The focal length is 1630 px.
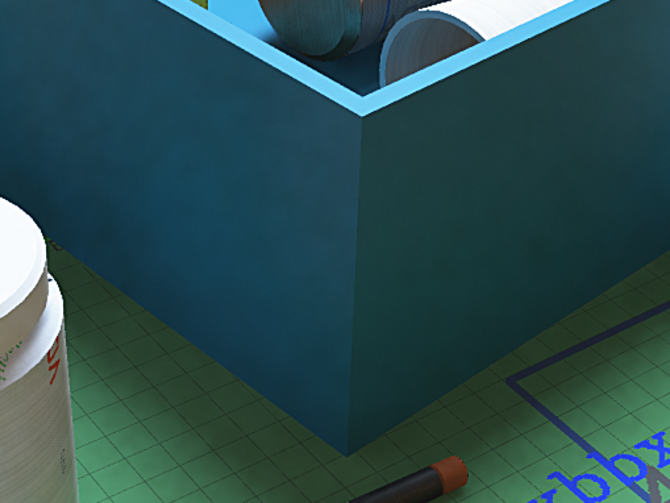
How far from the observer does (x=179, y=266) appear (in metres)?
0.522

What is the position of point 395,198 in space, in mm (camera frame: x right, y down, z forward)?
(17, -15, 450)

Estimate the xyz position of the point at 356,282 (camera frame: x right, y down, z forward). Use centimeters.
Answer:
(0.6, 0.9, 45.5)

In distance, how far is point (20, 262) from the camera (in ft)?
1.340

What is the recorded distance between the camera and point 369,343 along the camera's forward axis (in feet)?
1.554

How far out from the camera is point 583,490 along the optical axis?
48.4 cm

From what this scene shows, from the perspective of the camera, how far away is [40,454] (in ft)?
1.389

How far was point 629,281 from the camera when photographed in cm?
56.9

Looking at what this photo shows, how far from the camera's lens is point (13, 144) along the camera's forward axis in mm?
572

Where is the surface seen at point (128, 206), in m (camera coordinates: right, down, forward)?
(-0.066, -0.015, 0.530)

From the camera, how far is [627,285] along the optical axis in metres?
0.568

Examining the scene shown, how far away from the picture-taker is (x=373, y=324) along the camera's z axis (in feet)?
1.544
